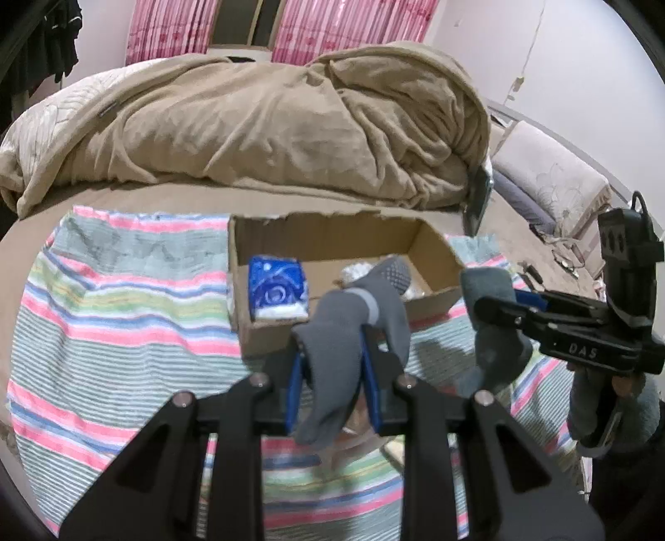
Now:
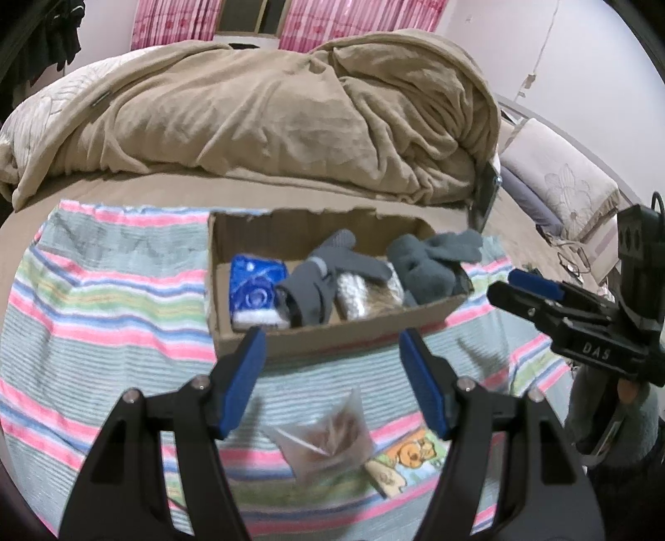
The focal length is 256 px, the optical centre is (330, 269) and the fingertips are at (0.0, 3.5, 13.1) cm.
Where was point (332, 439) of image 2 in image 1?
[357, 420]
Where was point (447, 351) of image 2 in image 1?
[452, 340]
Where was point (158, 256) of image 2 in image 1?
[175, 260]
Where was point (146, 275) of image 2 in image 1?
[163, 278]
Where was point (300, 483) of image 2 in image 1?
[326, 468]
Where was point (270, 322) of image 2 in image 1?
[289, 316]
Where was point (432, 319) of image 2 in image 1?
[437, 309]
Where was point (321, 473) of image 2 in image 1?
[345, 454]
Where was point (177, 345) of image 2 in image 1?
[200, 342]
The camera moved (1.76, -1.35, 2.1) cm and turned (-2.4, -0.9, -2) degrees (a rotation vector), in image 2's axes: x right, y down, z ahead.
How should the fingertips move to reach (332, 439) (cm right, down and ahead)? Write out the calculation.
Same point in image 1: (357, 420)
Lens distortion: too large to triangulate
Estimated depth ≈ 15.2 cm
Right of the camera ≈ 0.1 cm
Down from the camera ≈ 12.1 cm
Offset = (right, down, depth) - fingertips = (0.1, 12.1, 15.2) - (0.0, 3.5, 13.1) = (0.1, 8.6, 2.1) cm
Would closing now pinch that exact spot? no
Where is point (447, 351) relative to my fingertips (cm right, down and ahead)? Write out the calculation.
Same point in image 1: (452, 340)
Lens distortion: noticeable, but triangulation still works here
Corrected for the turn = (452, 340) rotated by (2.4, 0.9, 2) degrees = (453, 333)
Disparity in y = 333 - 351 = -18 px
Pixels from centre = 333 - 269 = 64 px
Depth = (focal length × move down - pixels from centre × move ahead) / disparity = (256 × (-1.35) - 64 × 2.1) / (-18) = (-345.6 - 134.4) / (-18) = -480 / (-18) = 26.7 cm
Right of the camera ≈ 13.7 cm
Down from the camera ≈ 9.7 cm
Offset = (right, down, depth) - fingertips = (13.7, 9.7, 26.7) - (0.0, 3.5, 13.1) = (13.7, 6.2, 13.6) cm
Would closing now pinch that exact spot? no
